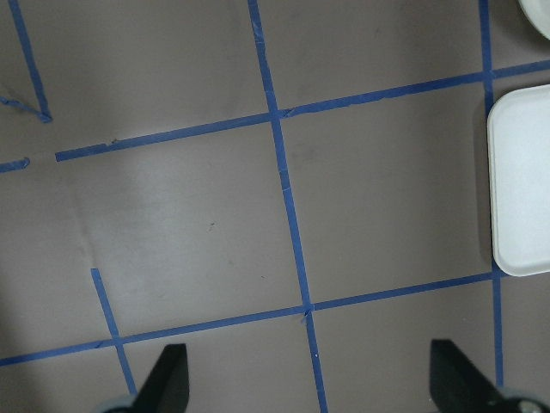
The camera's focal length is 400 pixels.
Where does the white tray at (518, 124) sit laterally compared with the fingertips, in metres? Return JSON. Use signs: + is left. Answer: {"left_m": -0.261}
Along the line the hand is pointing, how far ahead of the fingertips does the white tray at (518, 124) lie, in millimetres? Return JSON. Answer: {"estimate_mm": 308}
